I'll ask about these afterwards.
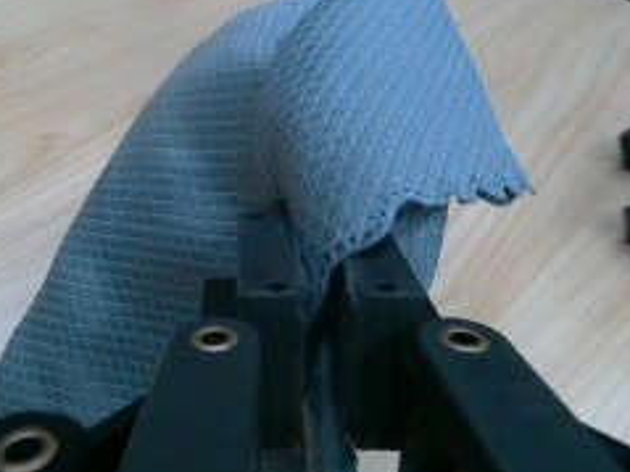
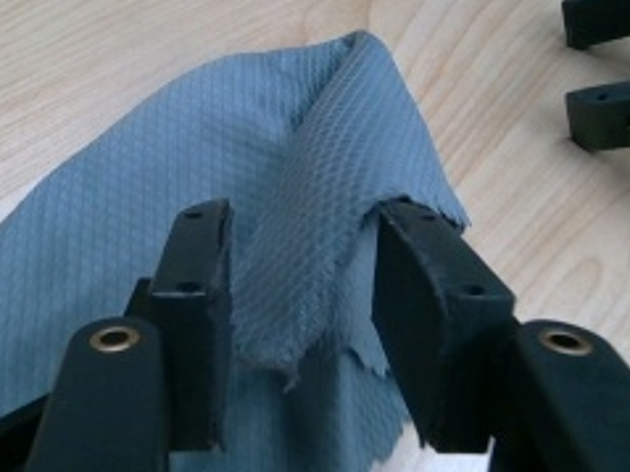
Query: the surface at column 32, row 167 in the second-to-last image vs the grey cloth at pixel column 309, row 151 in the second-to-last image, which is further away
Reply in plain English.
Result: The surface at column 32, row 167 in the second-to-last image, I'd say.
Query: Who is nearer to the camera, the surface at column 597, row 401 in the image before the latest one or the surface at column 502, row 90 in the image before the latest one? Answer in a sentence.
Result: It's the surface at column 597, row 401 in the image before the latest one.
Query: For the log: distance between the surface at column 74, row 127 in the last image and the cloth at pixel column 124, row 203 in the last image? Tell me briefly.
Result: Roughly 4.2 cm.
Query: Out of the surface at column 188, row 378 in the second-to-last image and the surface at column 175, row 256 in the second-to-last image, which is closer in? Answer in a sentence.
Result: The nearer one is the surface at column 188, row 378 in the second-to-last image.
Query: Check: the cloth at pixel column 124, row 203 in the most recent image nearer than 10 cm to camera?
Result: No
